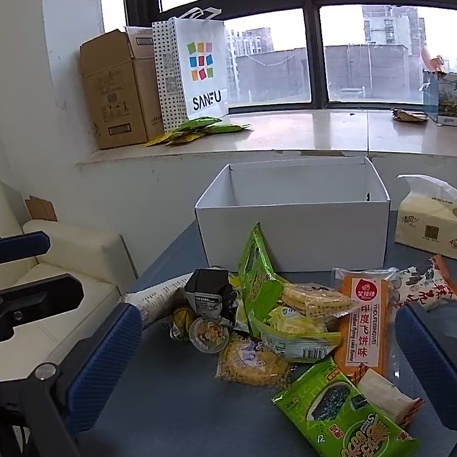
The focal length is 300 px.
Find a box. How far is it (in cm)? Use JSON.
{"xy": [321, 212], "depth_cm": 41.8}
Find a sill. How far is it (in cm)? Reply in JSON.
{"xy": [327, 129], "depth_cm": 76.5}
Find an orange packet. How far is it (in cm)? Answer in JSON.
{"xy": [363, 330], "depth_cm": 31.0}
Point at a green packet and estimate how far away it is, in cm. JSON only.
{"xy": [357, 441], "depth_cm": 20.9}
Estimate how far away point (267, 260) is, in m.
0.365
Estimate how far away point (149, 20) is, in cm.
108.6
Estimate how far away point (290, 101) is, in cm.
114.0
